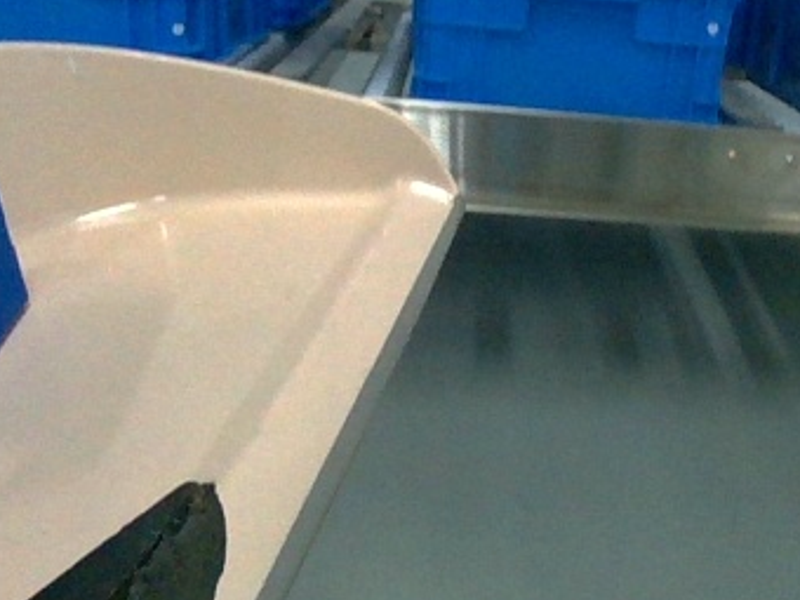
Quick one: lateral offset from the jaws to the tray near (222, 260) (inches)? Left by 4 inches.
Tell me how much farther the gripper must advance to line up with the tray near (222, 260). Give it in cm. 20 centimeters.
